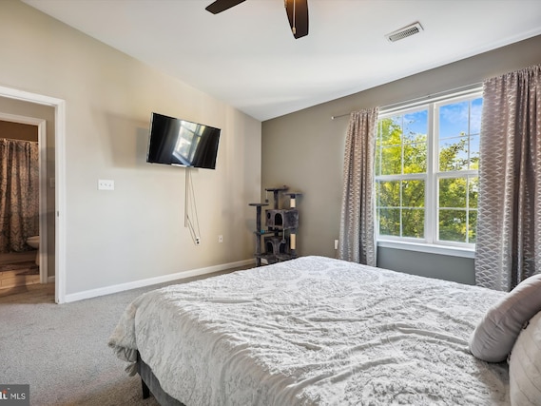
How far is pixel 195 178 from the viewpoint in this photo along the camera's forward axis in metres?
3.98

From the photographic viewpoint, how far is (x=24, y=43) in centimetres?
271

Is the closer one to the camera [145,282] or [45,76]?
[45,76]

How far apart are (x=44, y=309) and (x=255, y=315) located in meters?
2.64

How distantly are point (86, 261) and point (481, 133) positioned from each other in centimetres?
413

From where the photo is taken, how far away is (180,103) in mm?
3776

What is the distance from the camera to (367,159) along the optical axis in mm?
3279

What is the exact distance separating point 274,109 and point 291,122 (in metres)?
0.32

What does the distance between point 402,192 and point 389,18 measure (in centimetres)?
173

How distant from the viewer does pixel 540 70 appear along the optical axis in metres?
2.26

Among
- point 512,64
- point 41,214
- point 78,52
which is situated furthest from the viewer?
point 41,214

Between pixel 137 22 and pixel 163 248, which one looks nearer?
pixel 137 22

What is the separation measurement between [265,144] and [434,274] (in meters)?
3.05

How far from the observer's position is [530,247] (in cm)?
229

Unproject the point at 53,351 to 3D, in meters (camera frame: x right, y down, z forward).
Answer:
(-1.55, 1.06, 2.02)

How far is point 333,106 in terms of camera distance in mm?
3747

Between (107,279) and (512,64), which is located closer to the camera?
(512,64)

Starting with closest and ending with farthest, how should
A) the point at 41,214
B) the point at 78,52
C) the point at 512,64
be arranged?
the point at 512,64 < the point at 78,52 < the point at 41,214

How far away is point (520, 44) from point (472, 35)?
427 millimetres

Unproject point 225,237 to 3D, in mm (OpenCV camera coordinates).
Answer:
(-691, 526, 4369)

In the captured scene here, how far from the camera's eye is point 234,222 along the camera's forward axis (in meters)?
4.48

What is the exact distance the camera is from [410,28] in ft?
7.61

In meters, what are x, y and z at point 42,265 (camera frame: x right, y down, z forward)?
(-2.94, 0.81, 3.63)
